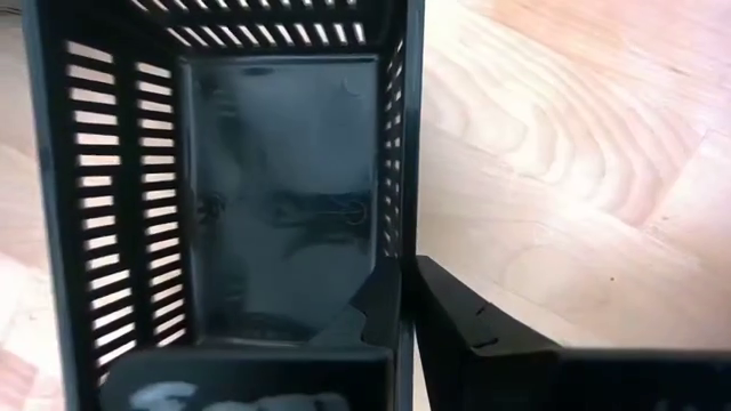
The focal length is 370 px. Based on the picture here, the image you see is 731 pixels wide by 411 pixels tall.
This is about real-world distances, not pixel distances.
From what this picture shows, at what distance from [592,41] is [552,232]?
7.5cm

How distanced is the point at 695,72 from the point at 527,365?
0.16 m

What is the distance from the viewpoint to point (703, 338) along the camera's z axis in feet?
0.49

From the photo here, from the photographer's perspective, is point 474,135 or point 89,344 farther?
point 474,135

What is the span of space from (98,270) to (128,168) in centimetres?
3.7

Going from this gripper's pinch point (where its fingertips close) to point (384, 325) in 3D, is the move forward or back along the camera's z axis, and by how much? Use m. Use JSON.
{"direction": "back", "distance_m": 0.044}

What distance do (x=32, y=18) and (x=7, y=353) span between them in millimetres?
167

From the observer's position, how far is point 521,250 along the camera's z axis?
15.3 centimetres

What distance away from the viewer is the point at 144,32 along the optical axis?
135 mm

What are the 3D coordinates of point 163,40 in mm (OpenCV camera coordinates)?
(-79, -65, 143)

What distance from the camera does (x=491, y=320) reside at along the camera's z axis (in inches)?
2.66

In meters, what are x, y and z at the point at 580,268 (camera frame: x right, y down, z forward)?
(0.088, 0.025, 0.151)

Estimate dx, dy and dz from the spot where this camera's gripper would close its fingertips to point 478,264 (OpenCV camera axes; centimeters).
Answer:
(3.6, 0.5, 4.6)

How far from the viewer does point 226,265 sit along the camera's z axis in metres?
0.16

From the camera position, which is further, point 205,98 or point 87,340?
point 205,98

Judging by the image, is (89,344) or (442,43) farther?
(442,43)

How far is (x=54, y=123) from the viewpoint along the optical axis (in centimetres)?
10.5

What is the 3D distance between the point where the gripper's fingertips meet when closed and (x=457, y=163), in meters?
0.06

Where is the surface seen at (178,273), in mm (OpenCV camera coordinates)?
(-81, 28, 158)

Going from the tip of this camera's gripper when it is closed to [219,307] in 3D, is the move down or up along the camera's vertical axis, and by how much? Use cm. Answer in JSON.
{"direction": "down", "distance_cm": 2.7}

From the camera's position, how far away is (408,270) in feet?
0.32

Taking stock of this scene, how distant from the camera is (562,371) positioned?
36 millimetres

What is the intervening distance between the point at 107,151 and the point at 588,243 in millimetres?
183

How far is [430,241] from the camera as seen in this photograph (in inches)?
6.11
